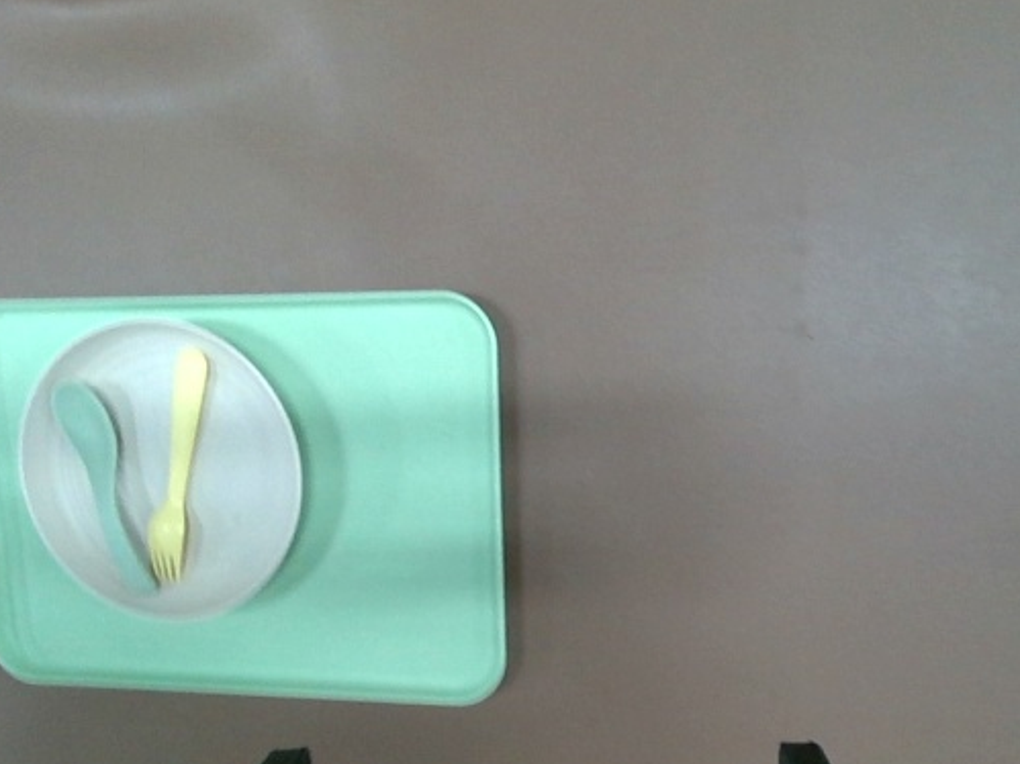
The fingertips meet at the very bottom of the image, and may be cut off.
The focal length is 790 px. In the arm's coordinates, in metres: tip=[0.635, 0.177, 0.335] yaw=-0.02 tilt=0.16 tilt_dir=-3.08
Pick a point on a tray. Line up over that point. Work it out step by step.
Tray: pixel (379, 609)
Where the gripper would land: (660, 498)
Offset right in the image ~ -0.186 m
Offset up in the image ~ -0.076 m
Image right, in the arm's axes = (cos(yaw), sin(yaw)) = (cos(-0.02), sin(-0.02)) = (1.000, -0.020)
Image up, in the arm's axes = (-sin(yaw), cos(yaw)) = (0.020, 1.000)
Move = offset right * image right + offset up * image up = -0.186 * (1.000, -0.020) + (-0.076) * (0.020, 1.000) = (-0.188, -0.072) m
New position = tip + move = (0.635, 0.177) + (-0.188, -0.072) = (0.447, 0.105) m
Distance to move = sqrt((-0.188)**2 + (-0.072)**2) = 0.201 m
Already lined up (within 0.02 m)? 0.201 >= 0.02, so no
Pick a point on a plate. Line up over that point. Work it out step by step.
Plate: pixel (248, 479)
Where the gripper would land: (660, 498)
Offset right in the image ~ -0.271 m
Offset up in the image ~ 0.011 m
Image right, in the arm's axes = (cos(yaw), sin(yaw)) = (cos(-0.02), sin(-0.02)) = (1.000, -0.020)
Image up, in the arm's axes = (-sin(yaw), cos(yaw)) = (0.020, 1.000)
Move = offset right * image right + offset up * image up = -0.271 * (1.000, -0.020) + 0.011 * (0.020, 1.000) = (-0.271, 0.016) m
New position = tip + move = (0.635, 0.177) + (-0.271, 0.016) = (0.364, 0.193) m
Distance to move = sqrt((-0.271)**2 + 0.016**2) = 0.271 m
Already lined up (within 0.02 m)? 0.271 >= 0.02, so no
